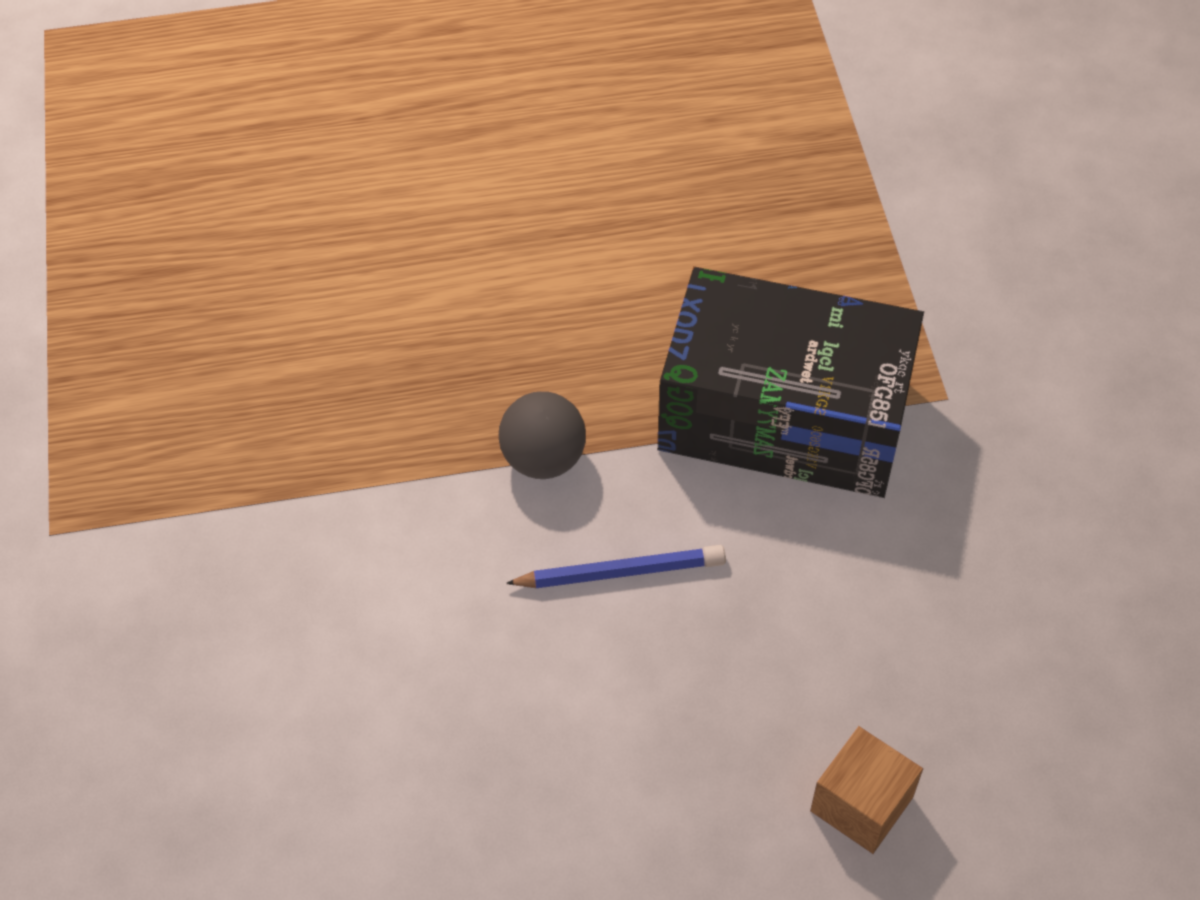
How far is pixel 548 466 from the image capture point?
0.870m

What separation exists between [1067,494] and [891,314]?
125 mm

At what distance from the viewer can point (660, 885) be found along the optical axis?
2.569ft

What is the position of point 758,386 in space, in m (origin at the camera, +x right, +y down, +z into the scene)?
(0.074, -0.030, 0.852)

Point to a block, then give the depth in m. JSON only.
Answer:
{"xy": [865, 789], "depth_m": 0.771}

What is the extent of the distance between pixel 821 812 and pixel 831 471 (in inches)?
6.78

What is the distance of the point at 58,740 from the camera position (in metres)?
0.823

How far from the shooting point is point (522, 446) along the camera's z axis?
866 millimetres

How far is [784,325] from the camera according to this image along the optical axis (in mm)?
871

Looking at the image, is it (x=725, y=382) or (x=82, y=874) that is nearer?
(x=82, y=874)

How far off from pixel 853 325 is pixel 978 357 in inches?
3.88

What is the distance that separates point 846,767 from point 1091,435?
240 mm

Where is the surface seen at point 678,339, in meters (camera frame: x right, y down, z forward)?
(0.037, -0.053, 0.867)

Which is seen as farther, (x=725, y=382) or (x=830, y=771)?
(x=725, y=382)

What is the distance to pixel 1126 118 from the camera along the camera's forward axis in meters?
1.026

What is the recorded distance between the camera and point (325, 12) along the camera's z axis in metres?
1.077

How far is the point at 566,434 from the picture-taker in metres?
0.867

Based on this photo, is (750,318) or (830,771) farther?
(750,318)

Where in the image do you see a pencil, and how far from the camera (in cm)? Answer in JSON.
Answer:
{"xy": [622, 567], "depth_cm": 85.9}
